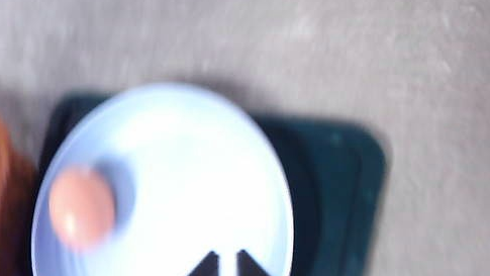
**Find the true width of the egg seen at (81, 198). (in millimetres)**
42 millimetres.

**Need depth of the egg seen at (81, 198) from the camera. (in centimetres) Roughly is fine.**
30 centimetres.

